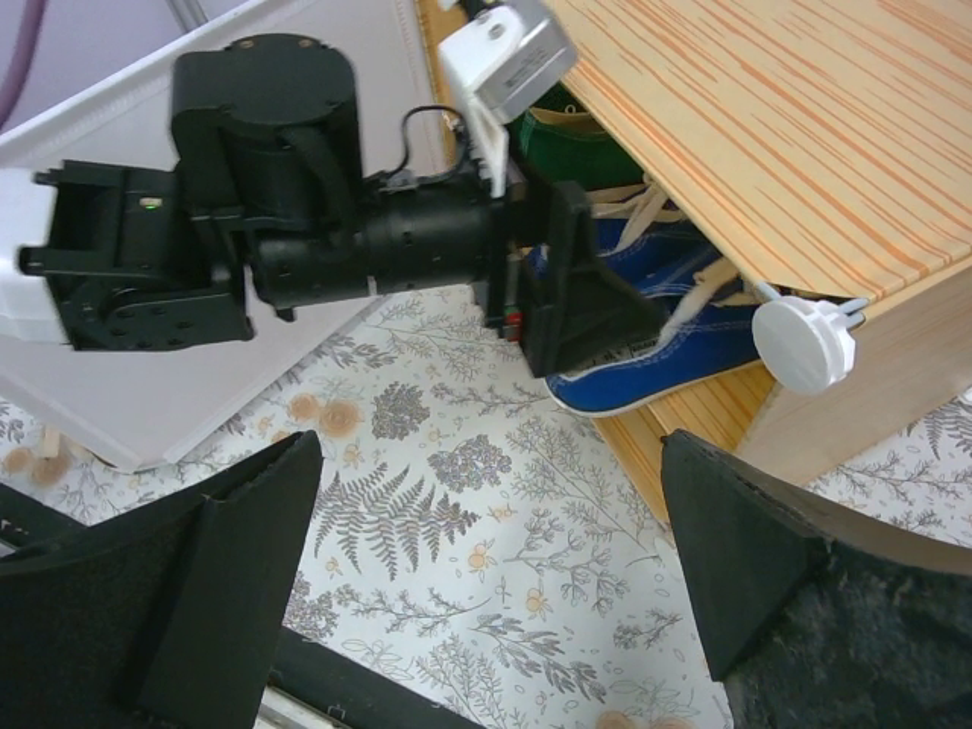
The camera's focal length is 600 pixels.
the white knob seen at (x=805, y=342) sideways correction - 106 millimetres to the right.
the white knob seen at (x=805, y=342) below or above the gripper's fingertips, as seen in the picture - Above.
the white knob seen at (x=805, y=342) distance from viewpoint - 198 millimetres.
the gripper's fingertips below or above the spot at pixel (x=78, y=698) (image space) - Above.
